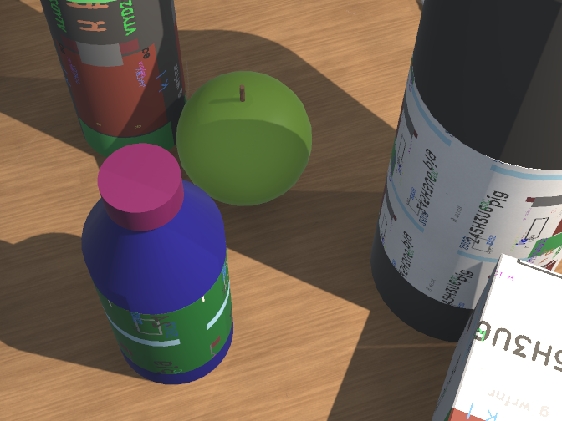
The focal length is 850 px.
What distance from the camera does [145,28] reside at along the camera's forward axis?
39.2 cm

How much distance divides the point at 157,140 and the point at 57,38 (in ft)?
0.278

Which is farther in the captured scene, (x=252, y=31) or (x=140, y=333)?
(x=252, y=31)

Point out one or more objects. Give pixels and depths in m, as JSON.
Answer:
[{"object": "bottle", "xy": [160, 266], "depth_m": 0.322}]

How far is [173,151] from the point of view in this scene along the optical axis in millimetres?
483

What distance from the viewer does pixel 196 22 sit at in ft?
1.750

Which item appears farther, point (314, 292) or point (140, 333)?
point (314, 292)

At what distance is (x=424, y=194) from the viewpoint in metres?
0.338

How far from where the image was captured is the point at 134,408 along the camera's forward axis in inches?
15.99

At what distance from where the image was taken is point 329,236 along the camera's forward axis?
17.93 inches

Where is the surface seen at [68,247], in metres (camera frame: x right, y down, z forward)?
(-0.112, 0.020, 0.450)

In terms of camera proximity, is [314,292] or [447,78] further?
[314,292]

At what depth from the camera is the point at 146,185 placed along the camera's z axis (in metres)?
0.306

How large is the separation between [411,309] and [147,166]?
166 millimetres

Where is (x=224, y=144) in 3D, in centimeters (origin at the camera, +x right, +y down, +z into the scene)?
(-2.7, -3.2, 41.4)

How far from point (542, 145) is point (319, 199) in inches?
7.80

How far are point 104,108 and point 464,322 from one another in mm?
207

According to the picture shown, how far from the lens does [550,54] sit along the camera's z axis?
0.246 meters
